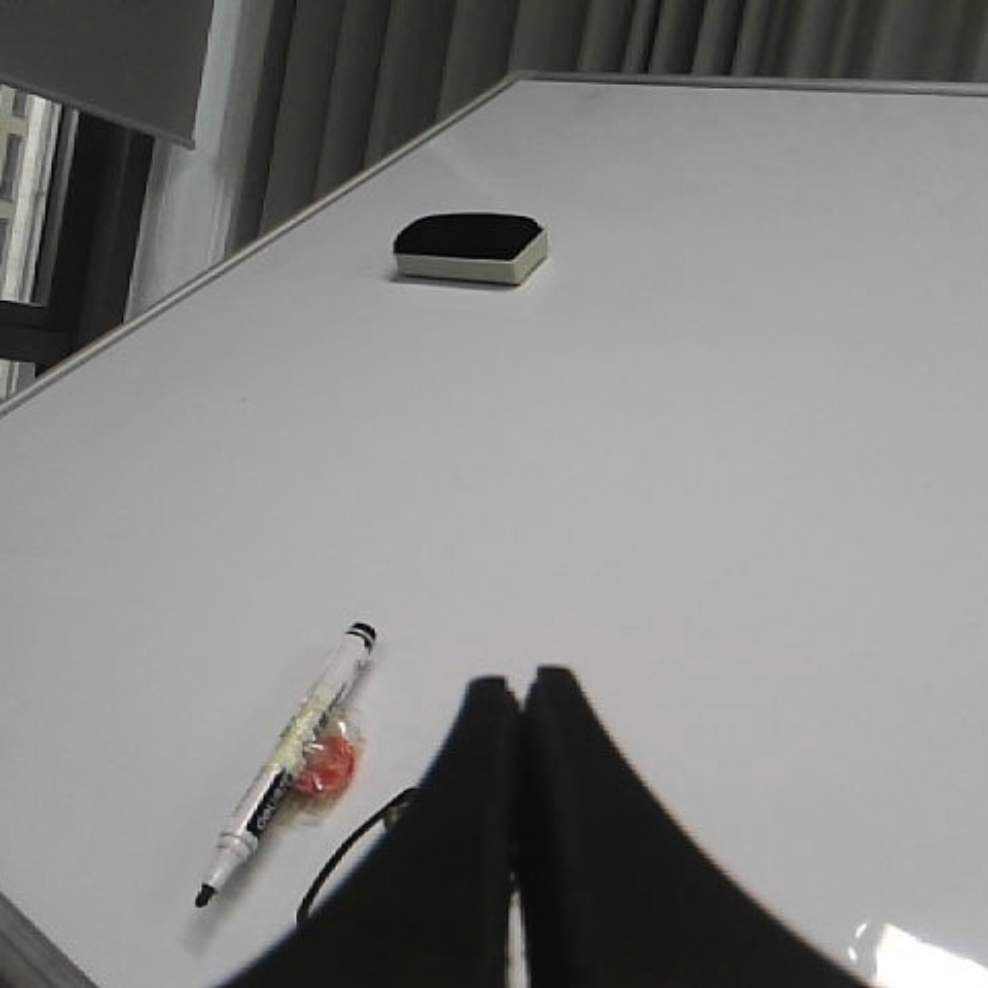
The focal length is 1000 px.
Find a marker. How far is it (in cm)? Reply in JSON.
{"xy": [239, 838], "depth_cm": 38.8}
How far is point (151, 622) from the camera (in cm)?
52.5
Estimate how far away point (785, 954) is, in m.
0.064
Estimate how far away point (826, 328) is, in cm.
58.0
